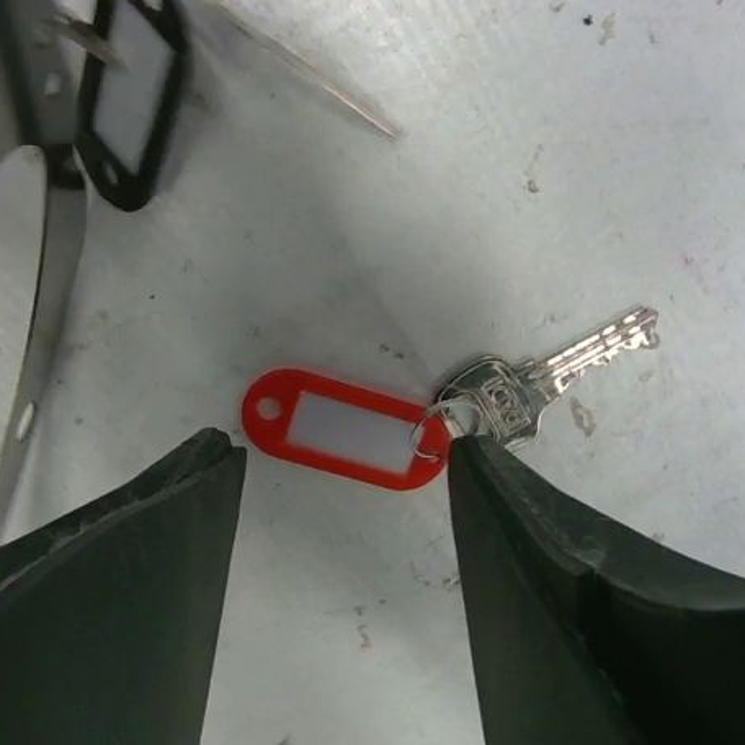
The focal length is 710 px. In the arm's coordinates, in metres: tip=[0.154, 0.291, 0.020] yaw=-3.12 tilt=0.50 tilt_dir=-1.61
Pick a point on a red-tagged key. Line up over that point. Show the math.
Red-tagged key: pixel (319, 422)
Spot straight below the gripper: (340, 407)
Error right in the image ≈ -0.005 m
Error up in the image ≈ -0.004 m
Image right, in the arm's axes = (cos(yaw), sin(yaw)) = (cos(-3.12), sin(-3.12)) = (-1.000, -0.022)
Image up, in the arm's axes = (-sin(yaw), cos(yaw)) = (0.022, -1.000)
Move = error right × image right + error up × image up = -0.005 × (-1.000, -0.022) + (-0.004) × (0.022, -1.000) = (0.005, 0.004) m
New position = tip + move = (0.154, 0.291) + (0.005, 0.004) = (0.159, 0.295) m
Distance to move = √(0.005² + 0.004²) = 0.006 m
Lined up before the move (within 0.02 m)? 0.006 < 0.02, so yes
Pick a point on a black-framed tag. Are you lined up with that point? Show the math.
Black-framed tag: pixel (123, 136)
Spot straight below the gripper: (340, 407)
Error right in the image ≈ -0.043 m
Error up in the image ≈ 0.059 m
Image right, in the arm's axes = (cos(yaw), sin(yaw)) = (cos(-3.12), sin(-3.12)) = (-1.000, -0.022)
Image up, in the arm's axes = (-sin(yaw), cos(yaw)) = (0.022, -1.000)
Move = error right × image right + error up × image up = -0.043 × (-1.000, -0.022) + 0.059 × (0.022, -1.000) = (0.044, -0.058) m
New position = tip + move = (0.154, 0.291) + (0.044, -0.058) = (0.198, 0.233) m
Distance to move = √(0.044² + (-0.058)²) = 0.073 m
Lined up (within 0.02 m)? 0.073 ≥ 0.02, so no
